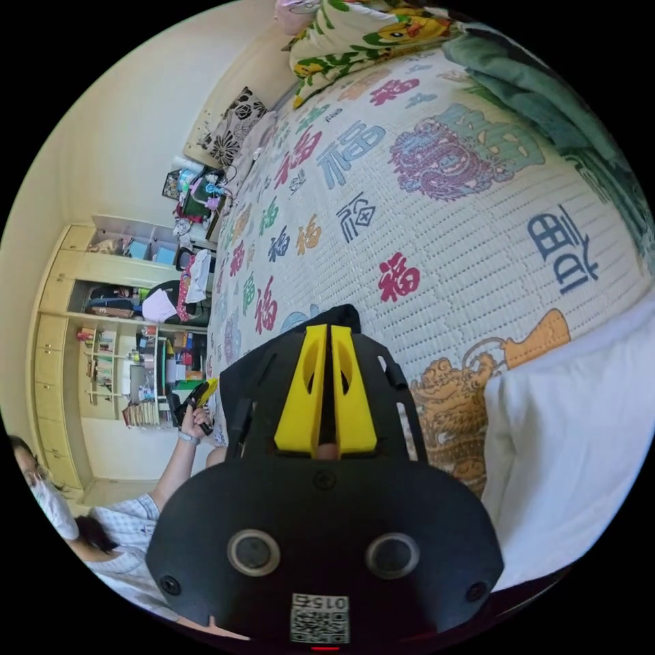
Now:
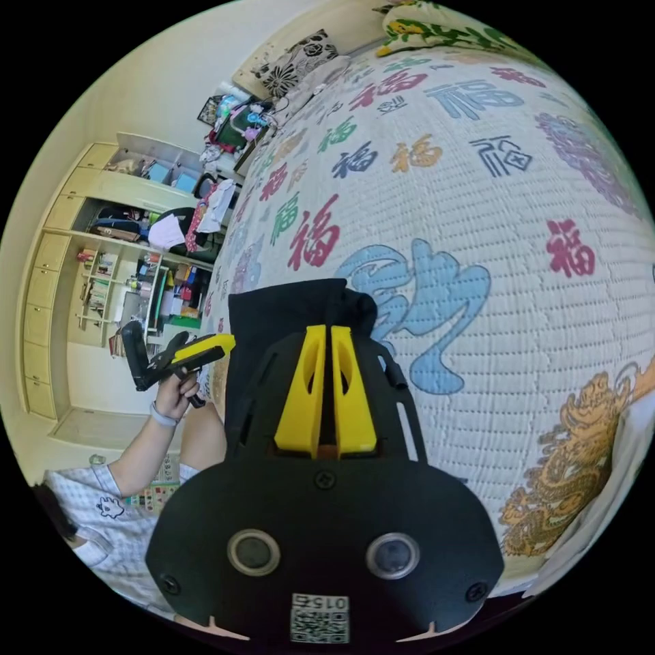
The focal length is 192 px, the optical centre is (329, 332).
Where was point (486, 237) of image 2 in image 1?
[343, 293]
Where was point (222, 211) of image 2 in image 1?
[203, 280]
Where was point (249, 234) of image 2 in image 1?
[228, 305]
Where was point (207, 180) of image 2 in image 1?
[184, 253]
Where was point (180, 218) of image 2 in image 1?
[168, 291]
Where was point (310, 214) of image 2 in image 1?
[261, 291]
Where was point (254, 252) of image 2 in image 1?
[234, 320]
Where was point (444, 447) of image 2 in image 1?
hidden
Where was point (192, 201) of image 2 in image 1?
[176, 274]
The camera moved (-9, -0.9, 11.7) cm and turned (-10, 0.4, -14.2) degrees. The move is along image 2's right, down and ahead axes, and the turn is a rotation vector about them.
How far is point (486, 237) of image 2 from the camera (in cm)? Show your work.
Same point in image 1: (343, 293)
Lens distortion: too large to triangulate
Depth by eye ≈ 10.8 cm
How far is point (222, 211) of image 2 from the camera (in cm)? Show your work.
Same point in image 1: (203, 280)
Lens distortion: too large to triangulate
Depth by eye ≈ 105.9 cm
